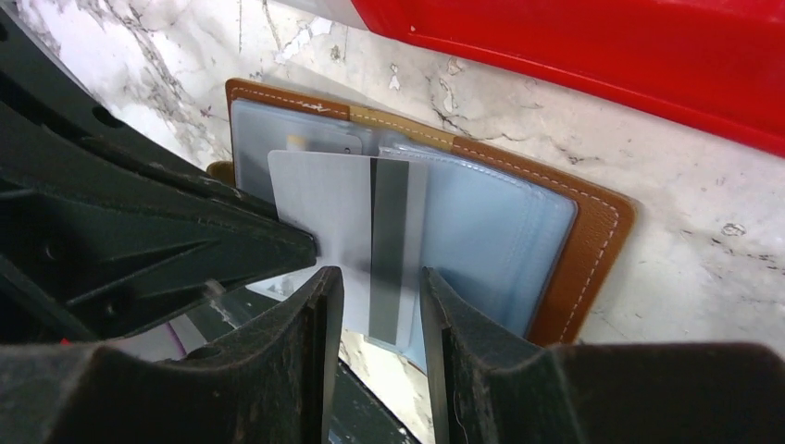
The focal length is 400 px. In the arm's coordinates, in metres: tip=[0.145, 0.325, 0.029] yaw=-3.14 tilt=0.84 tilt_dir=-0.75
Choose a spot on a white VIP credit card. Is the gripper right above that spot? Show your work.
White VIP credit card: at (350, 198)
Going straight down, the gripper lands at: (389, 270)
Error right in the picture ≈ -0.009 m
Error up in the picture ≈ 0.029 m
Picture right, in the arm's axes = (cos(yaw), sin(yaw)) = (cos(-3.14), sin(-3.14)) = (-1.000, -0.002)
Picture up, in the arm's axes = (-sin(yaw), cos(yaw)) = (0.002, -1.000)
Move = error right × picture right + error up × picture up = -0.009 × (-1.000, -0.002) + 0.029 × (0.002, -1.000) = (0.009, -0.029) m
Goal = tip + move = (0.145, 0.325) + (0.009, -0.029) = (0.154, 0.296) m
Length of the move = √(0.009² + (-0.029)²) = 0.030 m
Lined up (within 0.02 m)? 0.030 ≥ 0.02, so no
